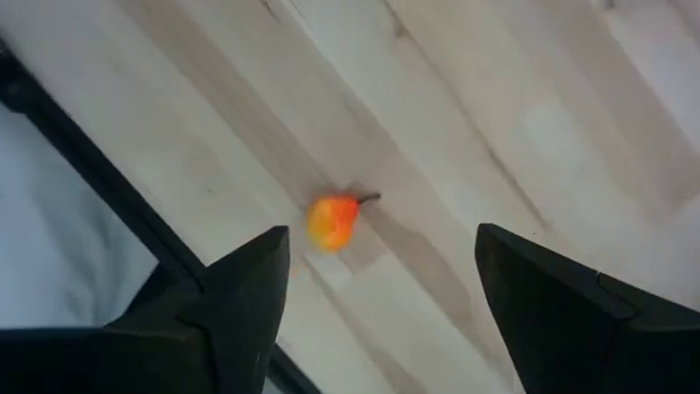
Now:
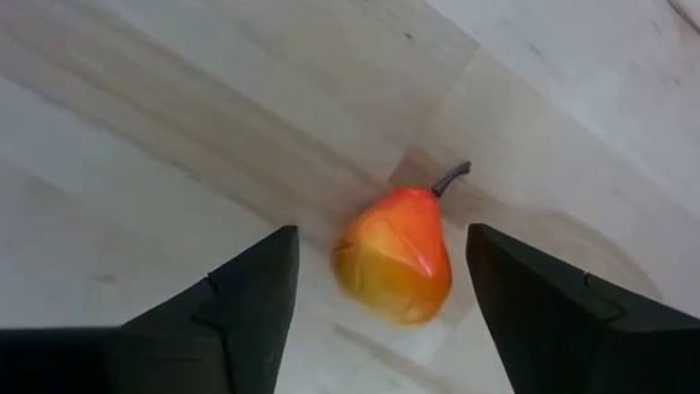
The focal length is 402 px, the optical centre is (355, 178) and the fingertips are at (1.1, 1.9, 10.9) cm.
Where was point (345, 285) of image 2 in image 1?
[305, 223]
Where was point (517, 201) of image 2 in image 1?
[399, 221]
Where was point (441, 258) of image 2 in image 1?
[350, 228]
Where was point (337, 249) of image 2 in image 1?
[306, 209]
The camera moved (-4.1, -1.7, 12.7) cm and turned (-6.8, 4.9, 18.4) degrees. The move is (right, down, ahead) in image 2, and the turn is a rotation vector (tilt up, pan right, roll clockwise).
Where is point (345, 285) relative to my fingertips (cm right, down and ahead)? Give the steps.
Same point in image 1: (305, 223)
Lens distortion: small
With the camera's turn undone = (305, 223) rotated by (6.8, -4.9, -18.4) degrees = (280, 195)
Shift in y = 195 - 285 = -90 px
Pixels from centre = 195 - 178 = 17 px
Depth = (focal length * move down - pixels from centre * move ahead) / shift = (402 * (-1.7) - 17 * 12.7) / (-90) = (-683.4 - 215.9) / (-90) = -899.3 / (-90) = 10.0 cm
Right of the camera = (x - centre x) * depth / focal length = (345 - 355) * 10.0 / 402 = -0.2 cm
Down from the camera = (y - centre y) * depth / focal length = (285 - 178) * 10.0 / 402 = 2.7 cm
From the fingertips = (right, down, depth) - fingertips = (-0.2, 2.7, 10.0) - (1.1, 1.9, 10.9) = (-1.3, 0.8, -0.9) cm
Between the fingers? yes
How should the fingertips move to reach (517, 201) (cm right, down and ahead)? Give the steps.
Same point in image 1: (399, 221)
Lens distortion: small
With the camera's turn undone = (399, 221) rotated by (6.8, -4.9, -18.4) degrees = (369, 163)
Shift in x = 369 - 517 = -148 px
Pixels from centre = 369 - 355 = 14 px
Depth = (focal length * move right - pixels from centre * move ahead) / shift = (402 * (-4.1) - 14 * 12.7) / (-148) = (-1648.2 - 177.8) / (-148) = -1826 / (-148) = 12.3 cm
Right of the camera = (x - centre x) * depth / focal length = (517 - 355) * 12.3 / 402 = 5.0 cm
Down from the camera = (y - centre y) * depth / focal length = (201 - 178) * 12.3 / 402 = 0.7 cm
From the fingertips = (right, down, depth) - fingertips = (5.0, 0.7, 12.3) - (1.1, 1.9, 10.9) = (3.9, -1.2, 1.4) cm
Between the fingers? no
